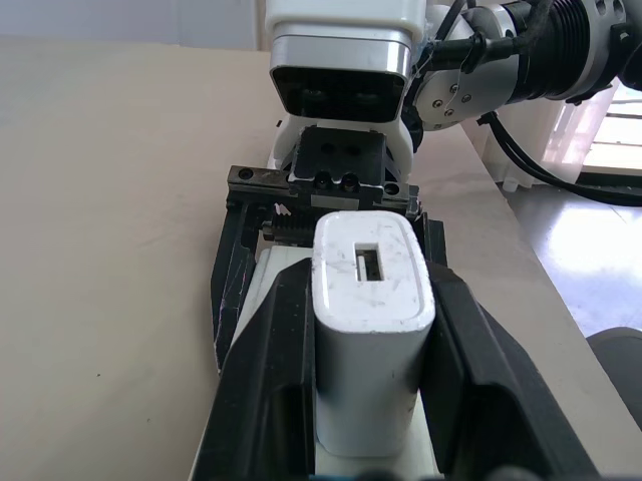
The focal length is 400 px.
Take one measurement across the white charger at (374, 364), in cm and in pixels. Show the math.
Actual size ≈ 5.6 cm
Edge pixels: (370, 210), (378, 457)
Size in the image = √((378 − 370)² + (457 − 210)²) = 247 px
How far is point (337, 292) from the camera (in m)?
0.074
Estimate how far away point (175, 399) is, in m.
0.144
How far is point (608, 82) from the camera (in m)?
0.237
